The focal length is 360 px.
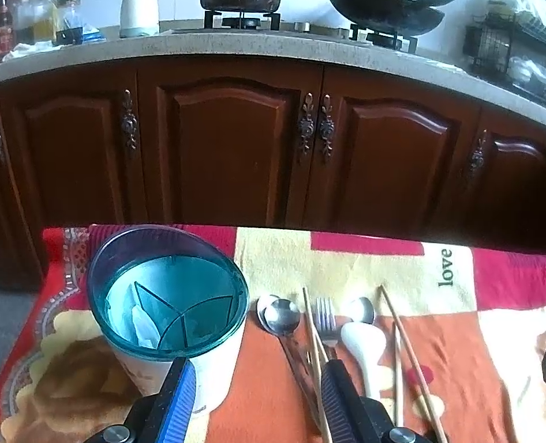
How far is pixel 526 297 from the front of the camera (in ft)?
1.460

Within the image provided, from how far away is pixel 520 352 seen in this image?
0.372m

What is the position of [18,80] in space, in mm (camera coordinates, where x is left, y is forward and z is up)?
(601, 655, 379)

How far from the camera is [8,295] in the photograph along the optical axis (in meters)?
1.015

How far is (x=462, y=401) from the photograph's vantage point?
31.1 cm

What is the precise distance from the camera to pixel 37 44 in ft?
2.506

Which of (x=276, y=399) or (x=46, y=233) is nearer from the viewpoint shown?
(x=276, y=399)

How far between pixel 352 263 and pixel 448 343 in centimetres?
16.0

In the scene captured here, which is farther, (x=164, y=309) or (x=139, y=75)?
(x=139, y=75)

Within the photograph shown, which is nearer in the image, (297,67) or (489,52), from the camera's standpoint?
(297,67)

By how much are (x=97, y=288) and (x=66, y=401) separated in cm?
14.7

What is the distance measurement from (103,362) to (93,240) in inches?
6.91

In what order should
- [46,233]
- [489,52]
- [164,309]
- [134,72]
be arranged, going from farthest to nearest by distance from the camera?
[489,52]
[134,72]
[46,233]
[164,309]

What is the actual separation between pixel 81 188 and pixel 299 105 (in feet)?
1.897

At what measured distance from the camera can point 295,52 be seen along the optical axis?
0.670m

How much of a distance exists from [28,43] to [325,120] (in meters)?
0.940

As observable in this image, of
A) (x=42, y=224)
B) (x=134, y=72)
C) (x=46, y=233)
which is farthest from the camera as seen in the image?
(x=42, y=224)

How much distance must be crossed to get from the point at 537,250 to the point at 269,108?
3.134 ft

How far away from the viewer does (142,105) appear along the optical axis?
732mm

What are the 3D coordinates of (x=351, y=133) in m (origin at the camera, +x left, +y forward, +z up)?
(-0.177, 0.783, 0.204)

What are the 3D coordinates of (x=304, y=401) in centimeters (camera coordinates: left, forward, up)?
(-3.2, 30.8, -17.0)

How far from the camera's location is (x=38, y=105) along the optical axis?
2.297ft

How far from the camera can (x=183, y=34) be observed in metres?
0.643
